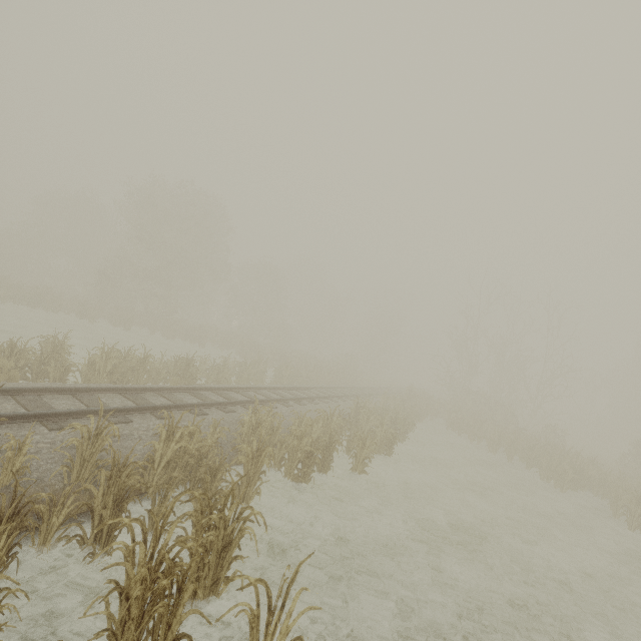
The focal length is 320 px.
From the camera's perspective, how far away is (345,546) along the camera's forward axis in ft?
23.9

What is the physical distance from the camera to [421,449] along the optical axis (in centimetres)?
1741

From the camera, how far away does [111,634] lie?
3605 millimetres

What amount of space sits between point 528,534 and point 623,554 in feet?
12.4

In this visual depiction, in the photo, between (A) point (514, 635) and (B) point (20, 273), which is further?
(B) point (20, 273)

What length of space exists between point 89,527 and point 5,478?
4.96 ft

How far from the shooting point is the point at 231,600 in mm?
5066

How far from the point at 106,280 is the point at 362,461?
27542 mm

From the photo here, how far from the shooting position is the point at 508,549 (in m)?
9.30

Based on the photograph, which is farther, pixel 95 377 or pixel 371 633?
pixel 95 377

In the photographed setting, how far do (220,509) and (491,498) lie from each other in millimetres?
12550

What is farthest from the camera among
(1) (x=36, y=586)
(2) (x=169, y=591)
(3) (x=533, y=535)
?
(3) (x=533, y=535)

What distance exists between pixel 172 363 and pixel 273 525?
9.61 metres

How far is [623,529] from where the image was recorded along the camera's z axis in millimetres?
13523

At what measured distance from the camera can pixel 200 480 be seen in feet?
22.2

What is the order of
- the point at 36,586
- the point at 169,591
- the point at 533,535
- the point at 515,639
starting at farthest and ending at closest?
1. the point at 533,535
2. the point at 515,639
3. the point at 36,586
4. the point at 169,591

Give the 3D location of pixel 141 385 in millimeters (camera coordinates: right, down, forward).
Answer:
(-6415, 2318, 11500)

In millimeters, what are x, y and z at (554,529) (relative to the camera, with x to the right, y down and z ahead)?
(8517, 7605, 11672)

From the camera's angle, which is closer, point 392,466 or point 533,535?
point 533,535

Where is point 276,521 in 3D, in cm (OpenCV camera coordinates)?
(-102, 468, 748)

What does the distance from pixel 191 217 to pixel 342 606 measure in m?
33.4
